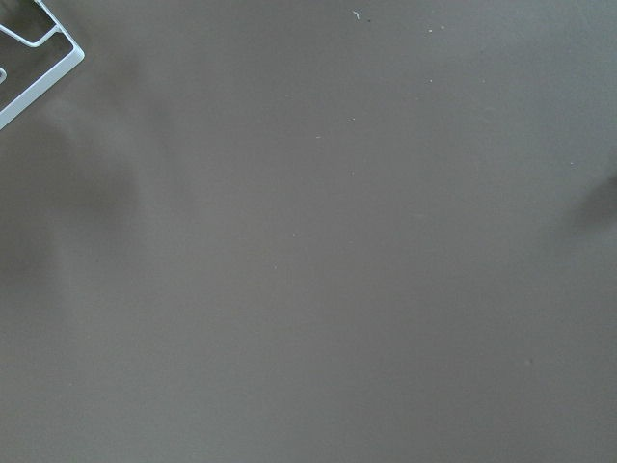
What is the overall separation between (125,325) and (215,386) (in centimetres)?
8.5

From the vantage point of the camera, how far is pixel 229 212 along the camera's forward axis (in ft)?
1.166

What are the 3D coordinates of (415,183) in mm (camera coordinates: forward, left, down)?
(351, -84, -39)

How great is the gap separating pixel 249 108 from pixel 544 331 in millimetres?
287

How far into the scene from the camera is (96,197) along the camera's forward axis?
361 millimetres

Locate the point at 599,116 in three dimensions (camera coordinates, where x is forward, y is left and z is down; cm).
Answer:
(35.0, -22.7, -9.2)

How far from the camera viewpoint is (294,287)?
1.143 feet

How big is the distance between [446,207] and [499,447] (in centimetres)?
18.3

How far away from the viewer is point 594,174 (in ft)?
1.137

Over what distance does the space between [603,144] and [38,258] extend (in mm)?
455

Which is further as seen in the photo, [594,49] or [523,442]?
[594,49]

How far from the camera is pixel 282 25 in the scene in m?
0.366

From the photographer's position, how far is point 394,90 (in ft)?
1.175

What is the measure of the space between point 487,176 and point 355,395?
7.78 inches

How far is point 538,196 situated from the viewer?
34.7 centimetres

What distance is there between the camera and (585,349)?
33.6 cm

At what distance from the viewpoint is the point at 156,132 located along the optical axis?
0.363 metres

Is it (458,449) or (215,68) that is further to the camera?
(215,68)

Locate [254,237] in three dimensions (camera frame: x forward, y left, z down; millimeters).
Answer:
(353, 43, 3)

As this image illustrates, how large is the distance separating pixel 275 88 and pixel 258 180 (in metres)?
0.077
